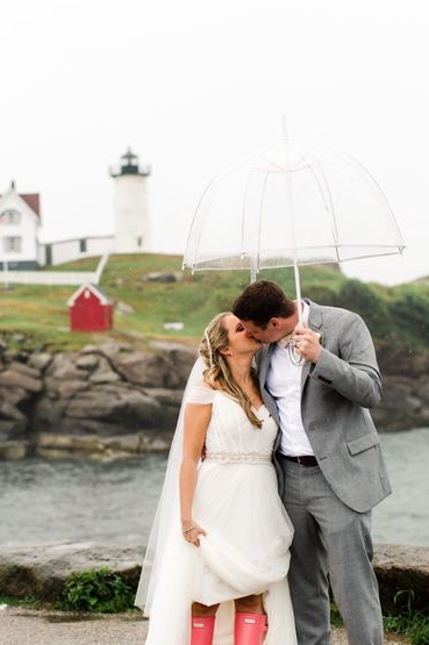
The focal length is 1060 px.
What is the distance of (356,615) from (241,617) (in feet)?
1.52

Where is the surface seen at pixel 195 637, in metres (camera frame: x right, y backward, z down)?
(-0.07, -4.24, 1.26)

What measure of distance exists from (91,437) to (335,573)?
231ft

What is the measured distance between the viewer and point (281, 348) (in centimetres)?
428

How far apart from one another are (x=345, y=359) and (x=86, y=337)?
246 feet

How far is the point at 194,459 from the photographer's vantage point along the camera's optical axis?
14.0 ft

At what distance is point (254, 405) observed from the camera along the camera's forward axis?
4302 millimetres

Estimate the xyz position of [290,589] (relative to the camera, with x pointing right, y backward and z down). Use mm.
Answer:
(312, -4395, 1104)

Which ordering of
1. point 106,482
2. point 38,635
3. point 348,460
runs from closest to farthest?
point 348,460 → point 38,635 → point 106,482

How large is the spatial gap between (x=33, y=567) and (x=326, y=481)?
9.81 ft

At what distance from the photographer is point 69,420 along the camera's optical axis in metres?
71.5

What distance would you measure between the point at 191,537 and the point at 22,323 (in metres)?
74.4

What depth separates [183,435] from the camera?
172 inches

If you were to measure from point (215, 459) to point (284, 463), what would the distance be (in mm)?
280

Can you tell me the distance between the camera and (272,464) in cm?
438

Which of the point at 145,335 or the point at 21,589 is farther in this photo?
the point at 145,335

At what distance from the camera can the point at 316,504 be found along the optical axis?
4191mm

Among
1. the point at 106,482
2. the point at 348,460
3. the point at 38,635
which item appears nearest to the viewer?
the point at 348,460

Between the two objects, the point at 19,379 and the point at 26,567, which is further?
the point at 19,379

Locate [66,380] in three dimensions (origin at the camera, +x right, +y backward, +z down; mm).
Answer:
(-10235, -73653, 4031)

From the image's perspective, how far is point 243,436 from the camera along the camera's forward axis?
427 cm

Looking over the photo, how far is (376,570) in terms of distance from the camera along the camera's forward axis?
5.72 meters

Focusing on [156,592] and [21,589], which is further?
[21,589]
